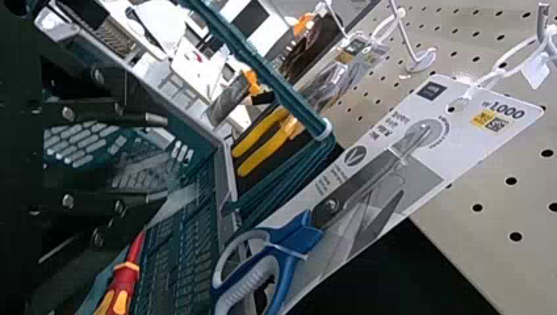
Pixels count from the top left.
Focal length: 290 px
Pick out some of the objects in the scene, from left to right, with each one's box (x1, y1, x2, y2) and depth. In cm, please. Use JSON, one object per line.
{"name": "red and yellow screwdriver", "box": [95, 231, 145, 315], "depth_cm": 27.1}
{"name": "blue-handled scissors", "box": [212, 126, 431, 315], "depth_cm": 18.8}
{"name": "yellow-handled pliers", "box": [233, 108, 289, 177], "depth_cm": 33.7}
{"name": "white metal pegboard hook", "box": [389, 0, 436, 74], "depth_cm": 33.9}

